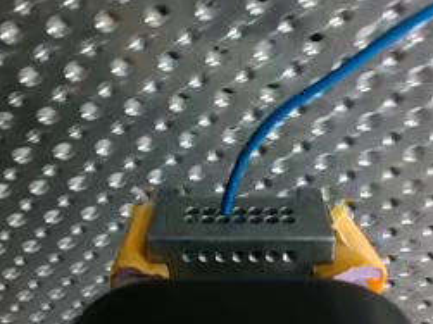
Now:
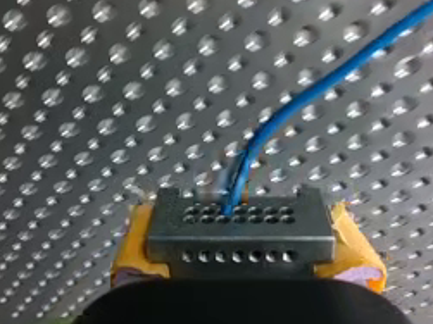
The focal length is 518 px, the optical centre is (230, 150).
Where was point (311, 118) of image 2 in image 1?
[45, 276]
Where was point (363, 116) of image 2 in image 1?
[84, 275]
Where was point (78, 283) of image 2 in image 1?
out of view
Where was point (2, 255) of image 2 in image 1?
out of view
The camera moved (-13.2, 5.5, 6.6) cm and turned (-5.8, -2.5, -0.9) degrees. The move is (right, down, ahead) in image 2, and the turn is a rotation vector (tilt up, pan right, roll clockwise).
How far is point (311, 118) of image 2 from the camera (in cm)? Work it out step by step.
Same point in image 1: (45, 276)
Lens distortion: small
With the camera's turn undone = (45, 276) rotated by (5.8, 2.5, 0.9) degrees = (72, 218)
Parallax in x = 72 - 311 = -239 px
Pixels from centre = 72 - 230 = -158 px
Depth = (focal length · move right - pixels from centre · move ahead) / parallax = (518 · (-13.2) - (-158) · 6.6) / (-239) = (-6837.6 - (-1042.8)) / (-239) = -5794.8 / (-239) = 24.2 cm
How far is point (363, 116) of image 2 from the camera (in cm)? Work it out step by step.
Same point in image 1: (84, 275)
Lens distortion: small
With the camera's turn undone = (84, 275) rotated by (5.8, 2.5, 0.9) degrees = (109, 218)
Parallax in x = 109 - 363 = -254 px
Pixels from centre = 109 - 230 = -121 px
Depth = (focal length · move right - pixels from centre · move ahead) / parallax = (518 · (-13.2) - (-121) · 6.6) / (-254) = (-6837.6 - (-798.6)) / (-254) = -6039 / (-254) = 23.8 cm
